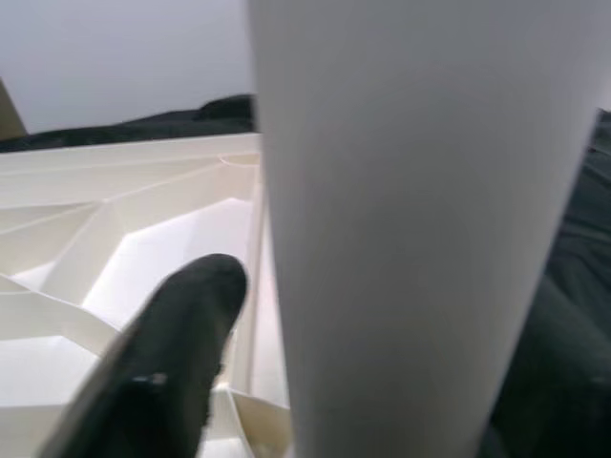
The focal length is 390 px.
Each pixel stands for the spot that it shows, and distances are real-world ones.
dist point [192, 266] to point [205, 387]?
3.0 cm
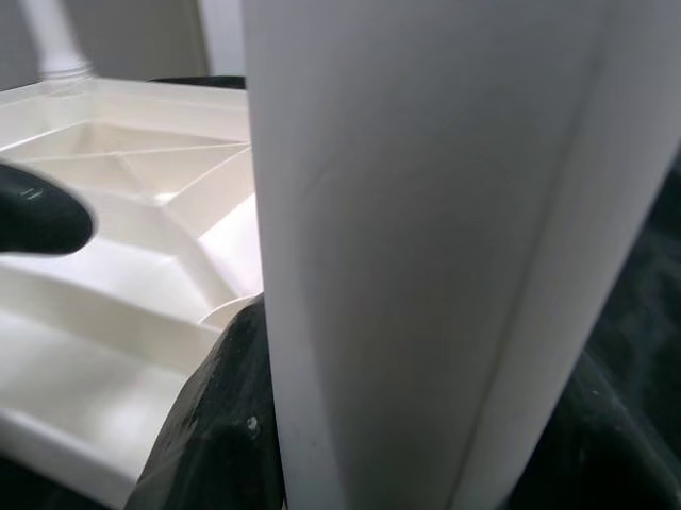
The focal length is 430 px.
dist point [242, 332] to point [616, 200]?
5.2 cm
